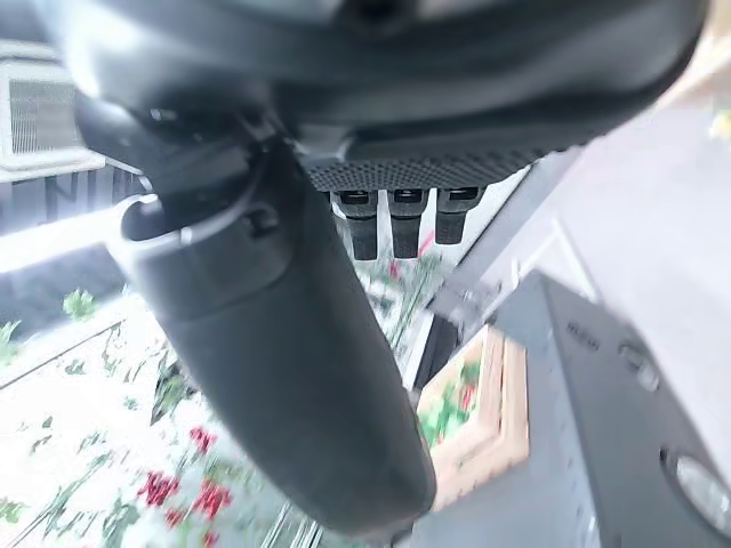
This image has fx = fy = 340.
line length the surface at column 257, row 375 to the surface at column 295, row 500: 3.9 centimeters.
point-to-point distance the surface at column 338, row 356–the surface at column 364, row 154: 3.9 centimeters.
the surface at column 463, row 182 camera depth: 8.2 centimeters.
spatial distance the surface at column 399, row 429 to the surface at column 463, row 182: 5.9 centimeters.
the surface at column 295, row 500 range from camera: 8.1 centimeters.
the surface at column 399, row 429 z distance from camera: 7.8 centimeters.
